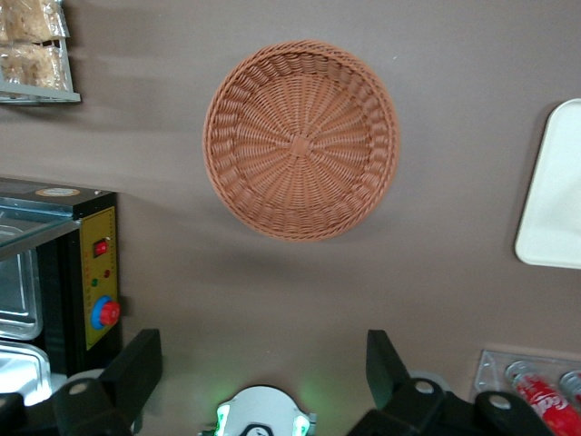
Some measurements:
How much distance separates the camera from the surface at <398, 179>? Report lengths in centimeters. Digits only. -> 58.1
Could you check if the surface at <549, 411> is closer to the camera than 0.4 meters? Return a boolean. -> false
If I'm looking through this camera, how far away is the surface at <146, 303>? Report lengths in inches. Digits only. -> 26.8
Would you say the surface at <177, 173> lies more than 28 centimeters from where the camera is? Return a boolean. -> true
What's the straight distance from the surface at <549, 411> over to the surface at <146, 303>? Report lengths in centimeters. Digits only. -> 72.0
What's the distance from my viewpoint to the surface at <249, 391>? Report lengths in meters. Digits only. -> 0.687
